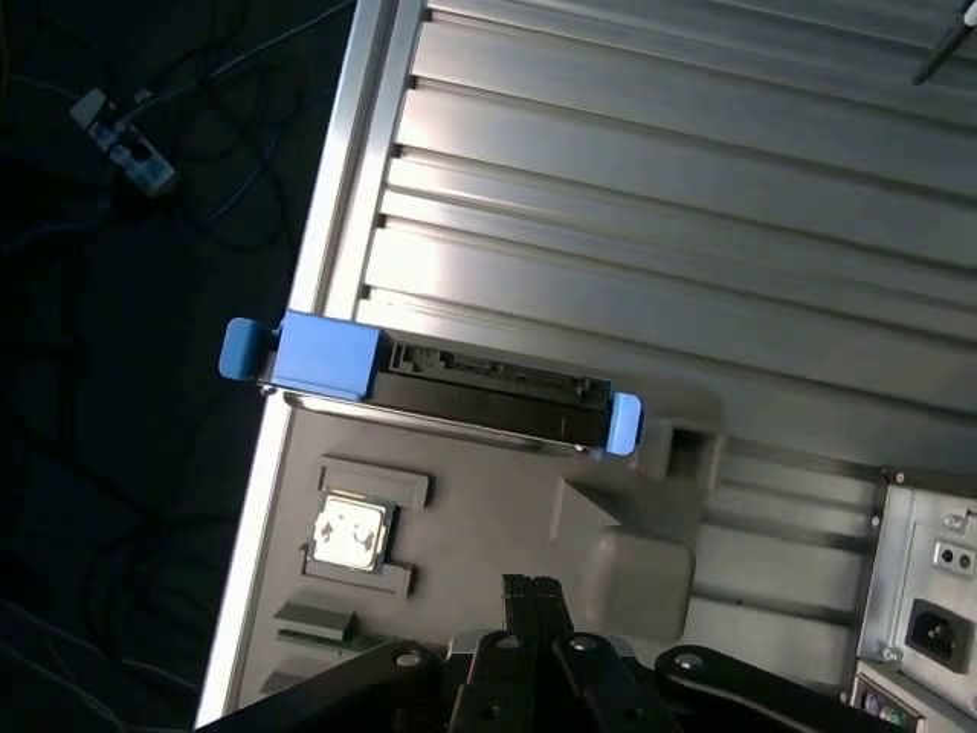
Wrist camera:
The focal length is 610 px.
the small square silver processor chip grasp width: 0.04 metres
